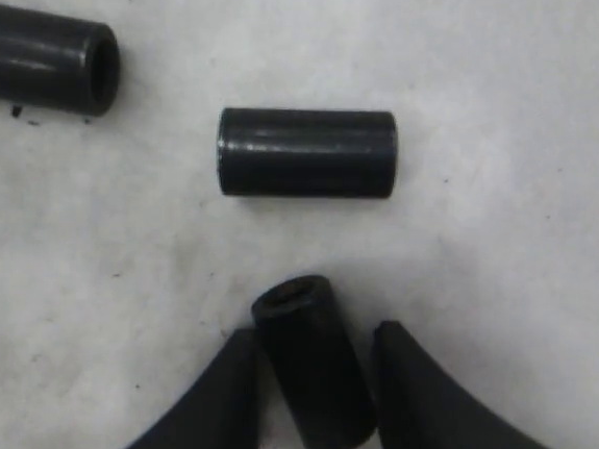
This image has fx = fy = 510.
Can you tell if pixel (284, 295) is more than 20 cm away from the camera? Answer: Nope
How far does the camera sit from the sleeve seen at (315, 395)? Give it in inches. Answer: 4.1 in
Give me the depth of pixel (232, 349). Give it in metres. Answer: 0.103 m
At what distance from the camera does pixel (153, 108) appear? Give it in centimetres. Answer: 10.4 cm
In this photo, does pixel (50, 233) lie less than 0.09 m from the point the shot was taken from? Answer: Nope
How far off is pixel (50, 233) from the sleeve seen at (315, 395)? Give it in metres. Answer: 0.066 m
